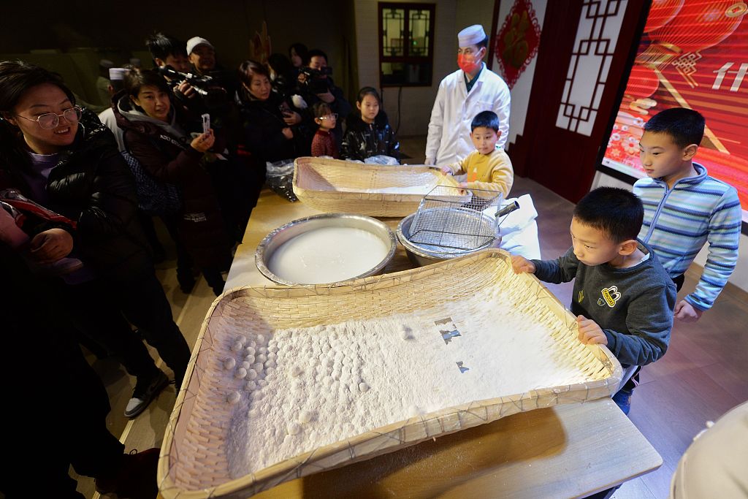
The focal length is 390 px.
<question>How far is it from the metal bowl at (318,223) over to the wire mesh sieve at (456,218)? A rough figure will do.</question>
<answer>63 cm.</answer>
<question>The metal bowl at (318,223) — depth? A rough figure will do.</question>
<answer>183 cm.</answer>
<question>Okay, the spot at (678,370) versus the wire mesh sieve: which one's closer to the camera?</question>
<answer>The wire mesh sieve.</answer>
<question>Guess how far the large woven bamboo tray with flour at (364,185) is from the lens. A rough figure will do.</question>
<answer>219 cm.</answer>
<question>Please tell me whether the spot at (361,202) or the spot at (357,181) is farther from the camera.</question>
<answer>The spot at (357,181).</answer>
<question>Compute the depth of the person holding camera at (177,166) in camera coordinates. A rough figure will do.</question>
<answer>200 cm.</answer>
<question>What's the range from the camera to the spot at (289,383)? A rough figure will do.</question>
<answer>117 cm.</answer>
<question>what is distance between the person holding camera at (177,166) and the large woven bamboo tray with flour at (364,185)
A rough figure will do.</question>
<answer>98 cm.</answer>
